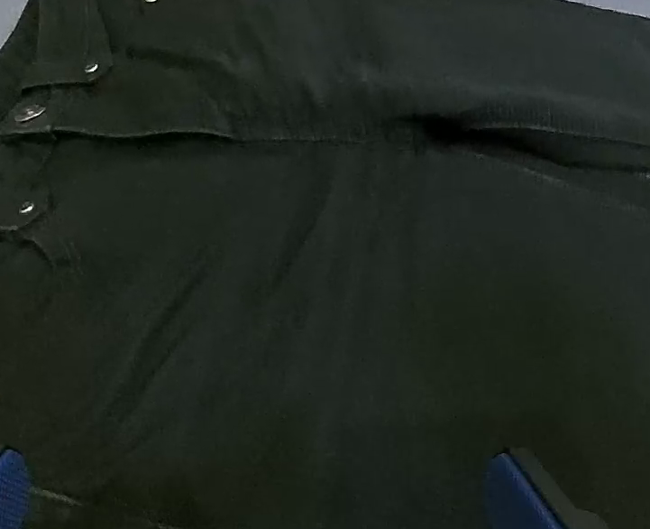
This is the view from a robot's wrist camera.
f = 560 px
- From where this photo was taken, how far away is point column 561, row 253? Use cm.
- approx. 23.2 centimeters
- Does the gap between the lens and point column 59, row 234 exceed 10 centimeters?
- yes
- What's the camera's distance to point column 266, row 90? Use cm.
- approx. 27.1 centimeters
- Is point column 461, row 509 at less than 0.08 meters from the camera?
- no
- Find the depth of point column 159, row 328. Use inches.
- approx. 7.6 inches
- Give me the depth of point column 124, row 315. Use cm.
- approx. 19.5 centimeters
